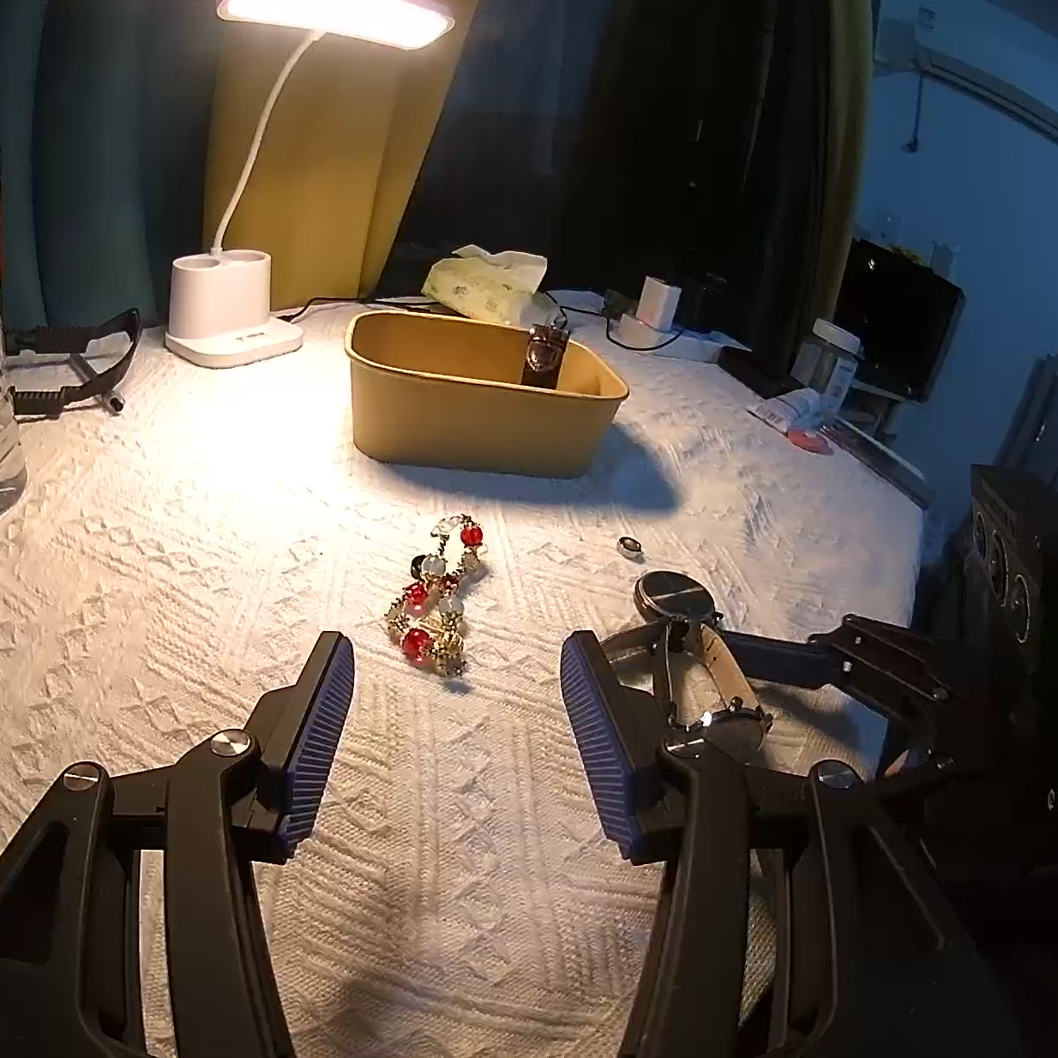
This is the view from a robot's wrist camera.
Estimate how far from the lens the lit desk lamp is. (in centimetres) Format: JSON
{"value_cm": 39.0}
Would a 9 cm slot accommodate the yellow tray widthwise? Format: JSON
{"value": false}
In this picture, how far from the camera is the dark watch? (in centimetres) Format: JSON
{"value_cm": 29.6}
Which lies at the greater depth: the tissue pack or the yellow tray? Format: JSON
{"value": "tissue pack"}
Report the point-to-point distance between the dark watch located at (543, 357) and the yellow tray located at (464, 407). (in centimetres) Format: JSON
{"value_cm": 6.5}
Say how far the lit desk lamp located at (237, 321) is from the tissue pack located at (485, 287). (in centimetres) Format: JSON
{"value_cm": 24.3}
